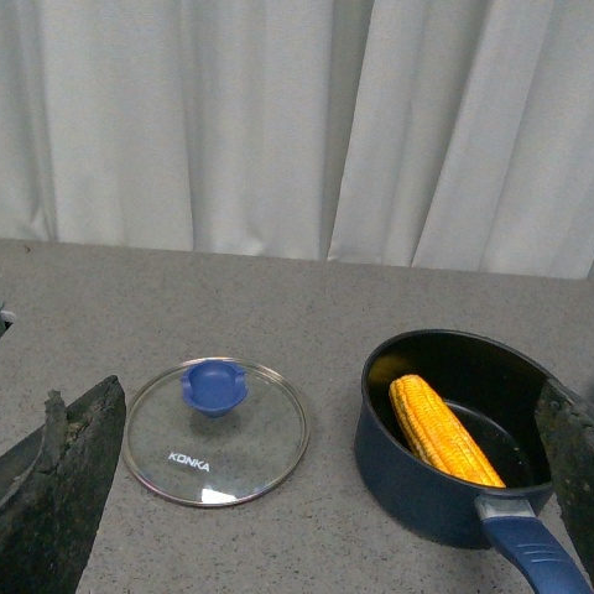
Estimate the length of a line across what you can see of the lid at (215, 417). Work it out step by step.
Physical span ≈ 12.4 cm
Opposite edges: (215, 358), (215, 505)
Apparent span = 505 - 358 = 147 px
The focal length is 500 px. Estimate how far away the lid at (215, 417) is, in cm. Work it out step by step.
Depth = focal length * physical span / apparent span = 500 * 12.4 / 147 = 42.2 cm
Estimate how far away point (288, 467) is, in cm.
41.4
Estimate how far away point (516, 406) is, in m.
0.435
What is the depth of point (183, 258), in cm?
70.6
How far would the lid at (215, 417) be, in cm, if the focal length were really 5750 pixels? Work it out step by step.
Depth = focal length * physical span / apparent span = 5750 * 12.4 / 147 = 485.0 cm
